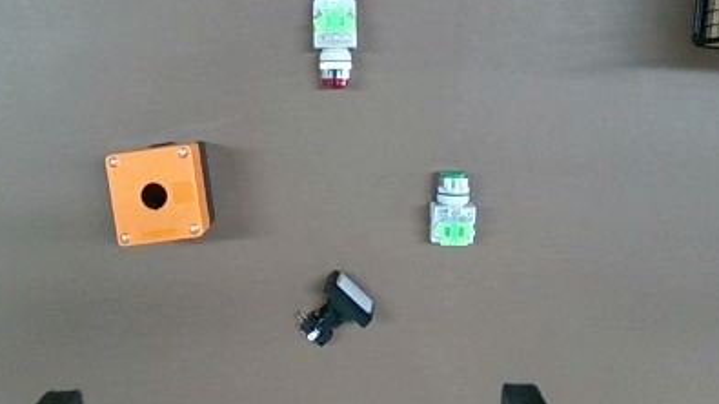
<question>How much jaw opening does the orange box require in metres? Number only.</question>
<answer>0.078</answer>
